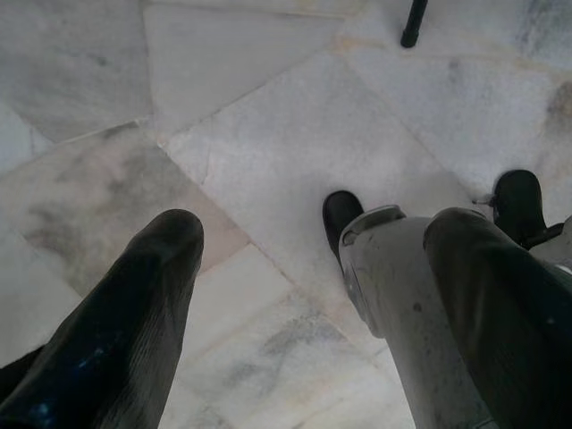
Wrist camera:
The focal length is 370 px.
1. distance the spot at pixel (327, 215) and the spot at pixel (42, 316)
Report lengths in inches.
21.2 in
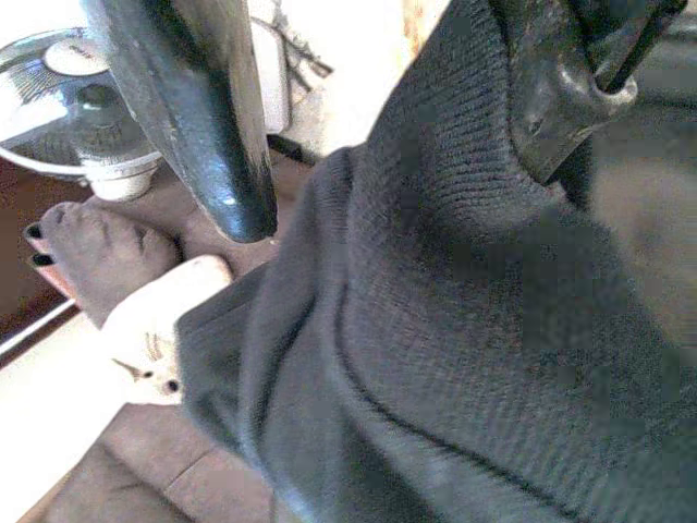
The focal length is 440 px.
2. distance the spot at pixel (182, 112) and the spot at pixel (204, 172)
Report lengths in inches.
0.4 in
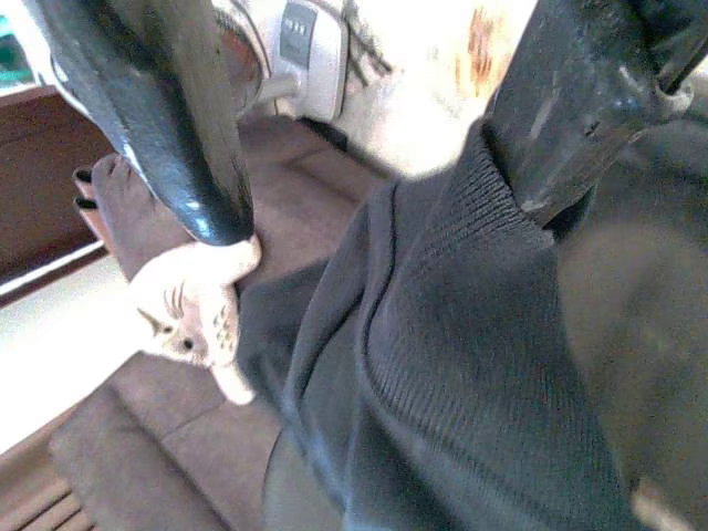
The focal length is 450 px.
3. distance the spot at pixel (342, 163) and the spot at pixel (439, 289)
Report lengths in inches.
31.9 in
